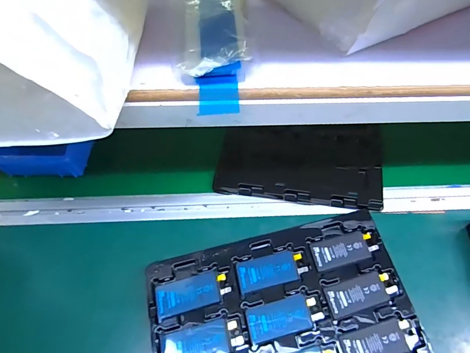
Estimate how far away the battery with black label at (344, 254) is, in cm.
49.7
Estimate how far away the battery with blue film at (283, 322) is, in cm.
44.7
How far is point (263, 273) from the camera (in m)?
0.47
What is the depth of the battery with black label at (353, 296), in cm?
46.5
